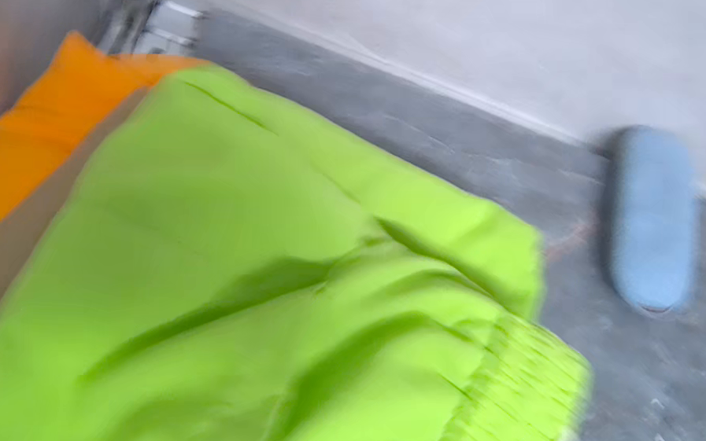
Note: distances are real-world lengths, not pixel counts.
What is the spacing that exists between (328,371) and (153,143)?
4.88 inches

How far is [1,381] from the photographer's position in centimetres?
18.1

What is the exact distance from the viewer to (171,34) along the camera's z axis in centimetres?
41.7

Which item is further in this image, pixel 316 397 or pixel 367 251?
pixel 367 251

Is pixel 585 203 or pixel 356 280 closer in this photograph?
pixel 356 280

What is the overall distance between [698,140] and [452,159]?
230mm

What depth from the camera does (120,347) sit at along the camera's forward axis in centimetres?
20.1

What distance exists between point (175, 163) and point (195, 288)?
0.06 meters

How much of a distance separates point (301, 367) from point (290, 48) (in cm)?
28.7

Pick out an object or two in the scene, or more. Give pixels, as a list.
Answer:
- orange shorts (5,189)

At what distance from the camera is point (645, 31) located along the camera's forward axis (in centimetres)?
40.6

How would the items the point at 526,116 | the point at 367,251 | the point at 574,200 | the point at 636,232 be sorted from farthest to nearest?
the point at 526,116 > the point at 574,200 > the point at 636,232 > the point at 367,251

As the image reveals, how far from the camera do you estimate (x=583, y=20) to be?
407 millimetres

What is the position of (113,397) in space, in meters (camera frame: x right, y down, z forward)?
(-0.091, 0.063, 0.194)

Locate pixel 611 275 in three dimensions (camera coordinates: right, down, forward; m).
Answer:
(0.201, 0.041, 0.420)

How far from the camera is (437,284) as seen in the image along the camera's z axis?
247 mm

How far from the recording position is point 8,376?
0.600ft

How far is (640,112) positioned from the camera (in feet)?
1.52
